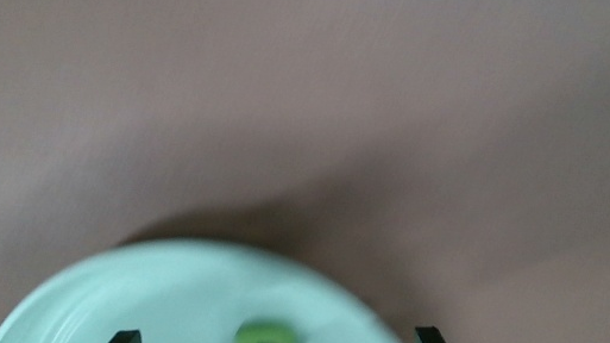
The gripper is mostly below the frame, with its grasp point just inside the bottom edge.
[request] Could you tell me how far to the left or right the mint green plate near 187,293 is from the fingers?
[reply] Left by 4.2cm.
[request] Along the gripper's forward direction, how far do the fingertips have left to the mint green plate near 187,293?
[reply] 3.4cm.
